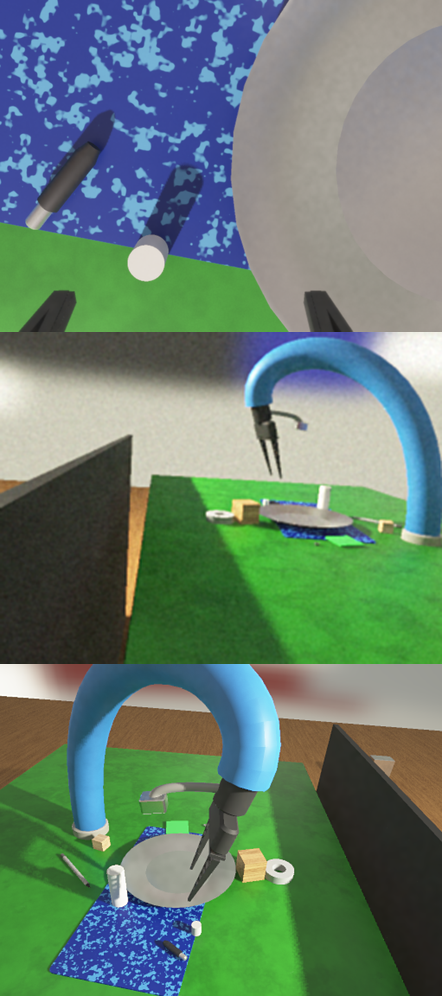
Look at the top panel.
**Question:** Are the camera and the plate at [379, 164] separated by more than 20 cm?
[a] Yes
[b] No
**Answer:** a

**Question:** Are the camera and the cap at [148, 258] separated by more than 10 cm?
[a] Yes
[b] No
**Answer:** a

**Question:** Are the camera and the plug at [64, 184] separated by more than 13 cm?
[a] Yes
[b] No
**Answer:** a

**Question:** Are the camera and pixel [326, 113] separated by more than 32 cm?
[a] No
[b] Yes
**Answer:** a

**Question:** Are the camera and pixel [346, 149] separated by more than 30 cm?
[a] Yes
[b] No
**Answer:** b

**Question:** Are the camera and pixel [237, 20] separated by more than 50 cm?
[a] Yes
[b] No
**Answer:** b

